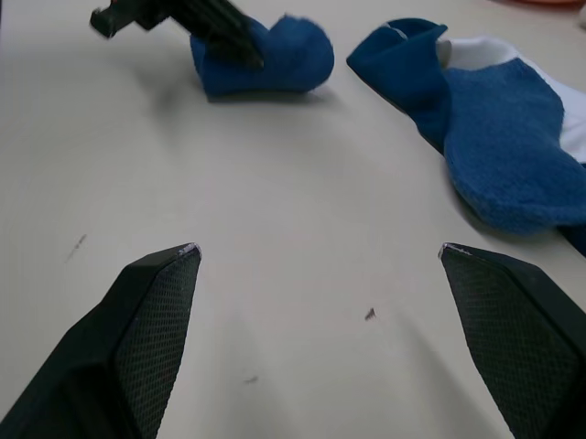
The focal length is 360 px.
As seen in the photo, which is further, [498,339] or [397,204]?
[397,204]

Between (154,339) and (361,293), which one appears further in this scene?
(361,293)

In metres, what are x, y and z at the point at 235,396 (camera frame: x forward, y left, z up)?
(0.137, 0.022, -0.068)

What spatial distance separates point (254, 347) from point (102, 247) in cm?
9.3

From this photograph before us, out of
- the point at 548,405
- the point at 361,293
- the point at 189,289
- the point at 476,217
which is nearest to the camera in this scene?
the point at 548,405

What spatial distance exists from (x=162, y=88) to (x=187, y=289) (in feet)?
0.72

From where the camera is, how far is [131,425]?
0.198 ft

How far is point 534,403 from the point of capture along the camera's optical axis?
0.212 feet

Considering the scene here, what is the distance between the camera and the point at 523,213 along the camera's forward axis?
189 mm

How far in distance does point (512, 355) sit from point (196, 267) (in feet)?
0.26

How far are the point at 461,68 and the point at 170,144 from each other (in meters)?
0.25

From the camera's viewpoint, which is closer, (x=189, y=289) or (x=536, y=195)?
(x=189, y=289)

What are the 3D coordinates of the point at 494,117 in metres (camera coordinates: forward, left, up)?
(0.238, -0.136, 0.069)

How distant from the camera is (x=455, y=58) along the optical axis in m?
0.30

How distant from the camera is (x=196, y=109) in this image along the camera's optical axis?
0.25 meters

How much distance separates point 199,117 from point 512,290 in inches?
8.79

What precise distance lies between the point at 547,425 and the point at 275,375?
0.333ft

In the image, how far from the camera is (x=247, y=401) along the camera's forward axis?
13.6 cm

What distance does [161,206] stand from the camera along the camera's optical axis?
0.643 ft

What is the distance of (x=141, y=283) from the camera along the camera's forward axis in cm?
7.0

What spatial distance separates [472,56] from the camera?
298mm

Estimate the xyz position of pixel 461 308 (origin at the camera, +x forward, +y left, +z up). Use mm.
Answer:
(94, -45, -24)

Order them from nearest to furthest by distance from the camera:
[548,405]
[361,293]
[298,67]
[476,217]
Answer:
[548,405] → [361,293] → [476,217] → [298,67]
